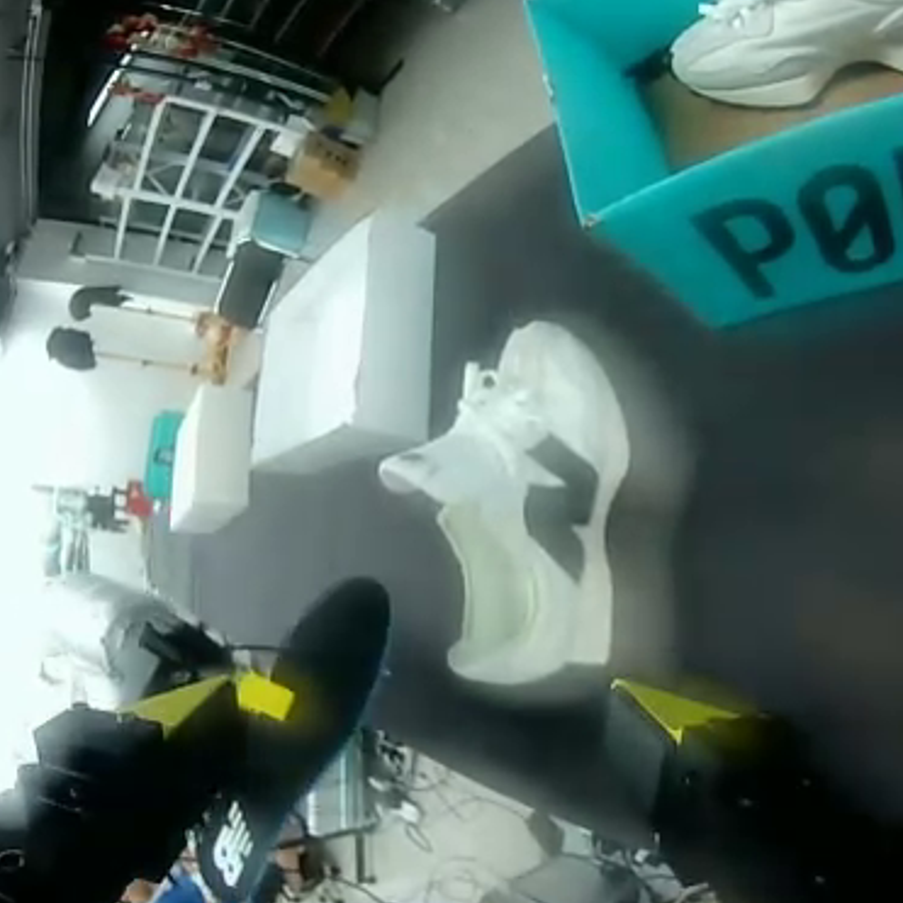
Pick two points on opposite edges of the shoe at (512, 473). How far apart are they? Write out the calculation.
Real size ~ 24.3 cm
Opposite edges: (472, 366), (583, 663)
Size in the image = sqrt((583 - 472)**2 + (663 - 366)**2) = 317 px
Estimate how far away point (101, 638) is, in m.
0.386
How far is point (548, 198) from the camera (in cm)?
45.8
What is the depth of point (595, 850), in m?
0.980
